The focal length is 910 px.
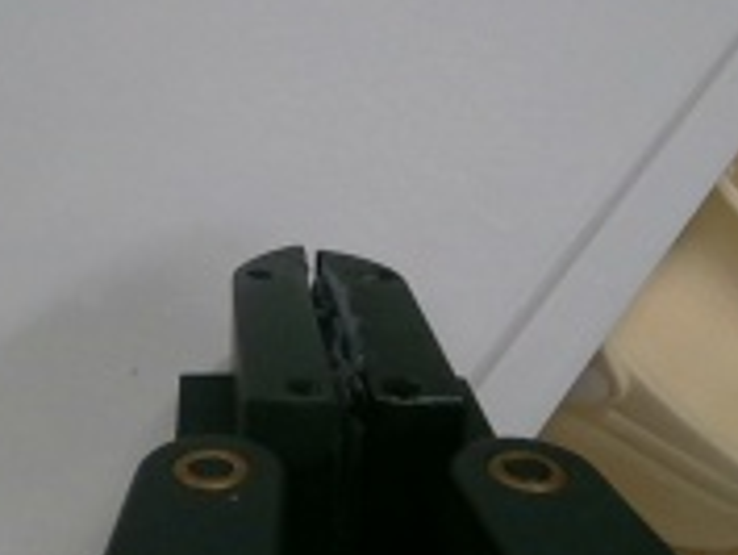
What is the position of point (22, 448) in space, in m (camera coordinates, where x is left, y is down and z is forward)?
(0.037, 0.018, 0.091)

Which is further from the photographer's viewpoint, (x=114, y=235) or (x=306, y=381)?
(x=114, y=235)

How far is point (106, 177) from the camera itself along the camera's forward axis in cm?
11.6

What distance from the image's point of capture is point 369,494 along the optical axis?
0.261 ft

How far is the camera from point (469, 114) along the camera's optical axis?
0.14 m

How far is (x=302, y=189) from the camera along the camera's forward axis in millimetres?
126

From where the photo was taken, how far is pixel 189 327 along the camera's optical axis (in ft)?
0.34

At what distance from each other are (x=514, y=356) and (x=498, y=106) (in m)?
0.05

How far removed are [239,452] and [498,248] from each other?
0.07 m

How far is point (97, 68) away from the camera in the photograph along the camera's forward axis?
0.12 m

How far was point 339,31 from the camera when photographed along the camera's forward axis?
0.461ft

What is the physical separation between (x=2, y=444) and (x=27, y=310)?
15 mm

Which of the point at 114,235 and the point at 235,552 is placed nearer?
the point at 235,552

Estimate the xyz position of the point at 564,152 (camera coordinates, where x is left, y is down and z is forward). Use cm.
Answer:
(-2.9, -1.9, 14.4)

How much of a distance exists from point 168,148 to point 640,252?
6.8cm

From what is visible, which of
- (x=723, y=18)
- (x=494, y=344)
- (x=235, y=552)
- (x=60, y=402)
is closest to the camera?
(x=235, y=552)

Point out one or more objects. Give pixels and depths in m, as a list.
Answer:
- white shelf (68, 68): 0.123 m

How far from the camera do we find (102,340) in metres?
0.10
